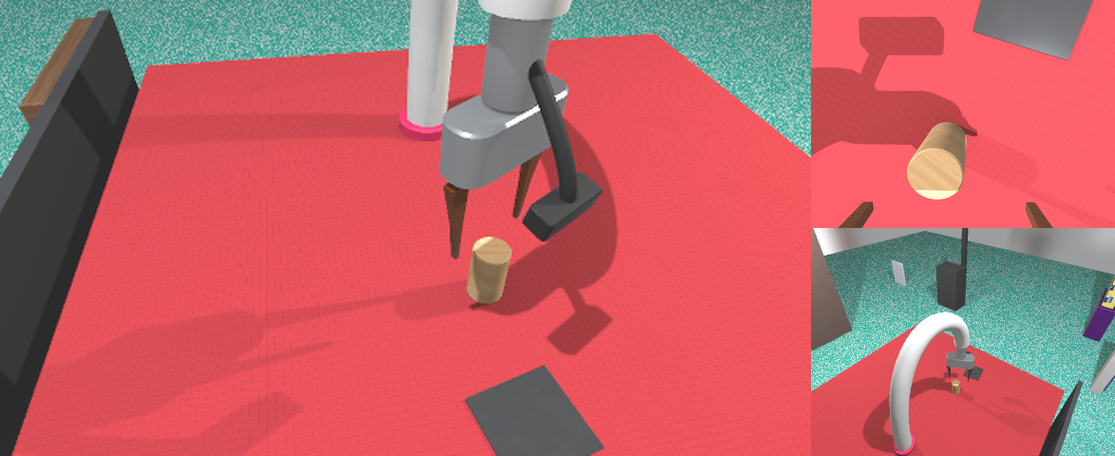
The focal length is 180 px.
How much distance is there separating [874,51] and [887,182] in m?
0.146

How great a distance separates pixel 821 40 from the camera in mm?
180

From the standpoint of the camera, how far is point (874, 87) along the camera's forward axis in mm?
189

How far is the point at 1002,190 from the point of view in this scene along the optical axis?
0.210 m

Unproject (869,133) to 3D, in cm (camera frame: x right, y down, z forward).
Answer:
(-10.3, 2.1, 20.1)

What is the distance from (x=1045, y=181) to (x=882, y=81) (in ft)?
0.683

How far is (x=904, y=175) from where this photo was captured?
21.2cm

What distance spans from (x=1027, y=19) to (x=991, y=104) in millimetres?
85

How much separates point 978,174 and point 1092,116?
0.136 m

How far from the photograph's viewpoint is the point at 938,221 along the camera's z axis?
0.224m

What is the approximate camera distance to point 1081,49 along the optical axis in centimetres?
17.1

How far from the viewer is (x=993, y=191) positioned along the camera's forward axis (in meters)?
0.211

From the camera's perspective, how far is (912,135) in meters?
0.199

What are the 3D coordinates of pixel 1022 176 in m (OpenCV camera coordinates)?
(0.067, 0.072, 0.205)

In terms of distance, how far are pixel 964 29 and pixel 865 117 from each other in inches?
5.44

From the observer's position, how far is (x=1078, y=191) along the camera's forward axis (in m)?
0.206

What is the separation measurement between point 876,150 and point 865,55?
0.336 feet

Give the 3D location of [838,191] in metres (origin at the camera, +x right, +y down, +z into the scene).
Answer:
(-0.151, 0.095, 0.221)
